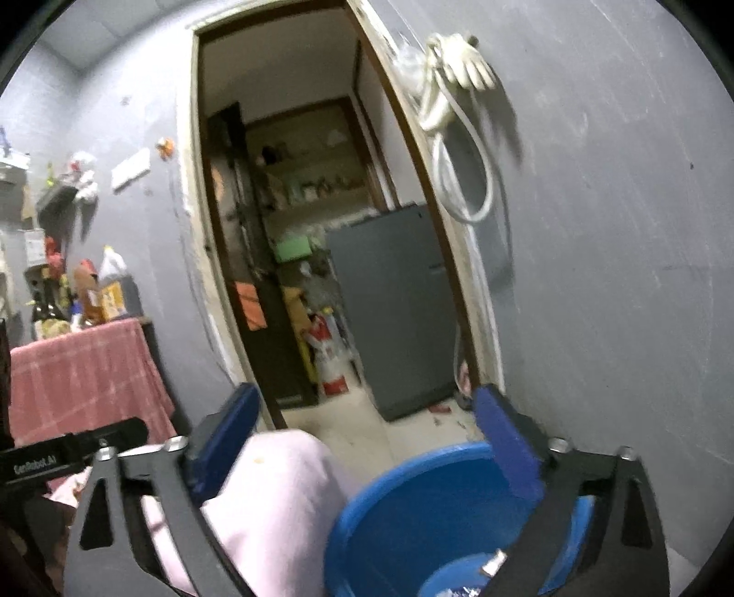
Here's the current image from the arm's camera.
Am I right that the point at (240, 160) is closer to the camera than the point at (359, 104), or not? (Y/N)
Y
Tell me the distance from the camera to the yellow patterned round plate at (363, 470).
Not in the image
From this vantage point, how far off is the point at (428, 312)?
~113.2 centimeters
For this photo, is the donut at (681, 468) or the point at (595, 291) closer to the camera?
No donut visible
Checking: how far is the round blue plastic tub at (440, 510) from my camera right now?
~31.8 centimeters
